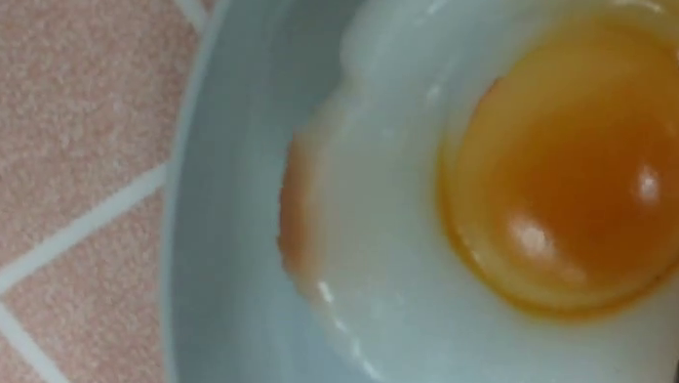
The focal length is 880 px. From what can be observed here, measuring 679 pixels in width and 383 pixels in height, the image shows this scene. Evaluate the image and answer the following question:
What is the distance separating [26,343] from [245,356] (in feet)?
0.113

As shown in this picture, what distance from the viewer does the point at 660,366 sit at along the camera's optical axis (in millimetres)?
115

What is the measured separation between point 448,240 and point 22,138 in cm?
7.0

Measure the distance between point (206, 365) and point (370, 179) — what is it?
4.7 centimetres

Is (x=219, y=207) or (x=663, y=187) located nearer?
(x=663, y=187)

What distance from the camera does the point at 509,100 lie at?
0.111 meters

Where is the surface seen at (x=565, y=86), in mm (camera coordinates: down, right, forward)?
(-13, 28, 109)

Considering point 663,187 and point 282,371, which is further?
point 282,371

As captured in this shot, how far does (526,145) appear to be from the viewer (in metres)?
0.110

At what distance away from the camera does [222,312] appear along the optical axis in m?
0.143

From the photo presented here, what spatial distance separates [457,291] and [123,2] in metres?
0.069

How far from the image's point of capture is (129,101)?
142mm

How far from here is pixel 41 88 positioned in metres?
0.142

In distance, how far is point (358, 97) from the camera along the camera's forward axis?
11.3cm

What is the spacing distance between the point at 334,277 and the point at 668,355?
0.046 metres

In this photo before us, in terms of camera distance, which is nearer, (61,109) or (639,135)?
(639,135)

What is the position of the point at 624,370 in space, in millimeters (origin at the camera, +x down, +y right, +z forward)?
(24, 38, 115)

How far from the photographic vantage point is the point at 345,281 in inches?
4.53

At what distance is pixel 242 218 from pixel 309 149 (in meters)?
0.032

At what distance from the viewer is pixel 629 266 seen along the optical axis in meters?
0.111

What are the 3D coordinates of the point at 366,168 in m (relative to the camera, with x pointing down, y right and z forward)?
(-0.003, 0.003, 0.114)
